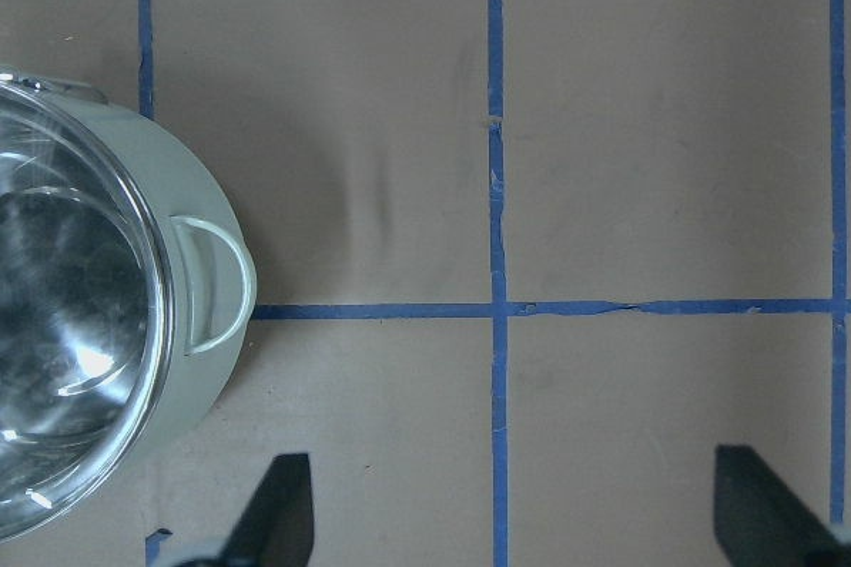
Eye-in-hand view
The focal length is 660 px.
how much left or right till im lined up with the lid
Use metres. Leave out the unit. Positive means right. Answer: -0.252
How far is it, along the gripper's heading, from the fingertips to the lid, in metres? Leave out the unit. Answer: 0.261
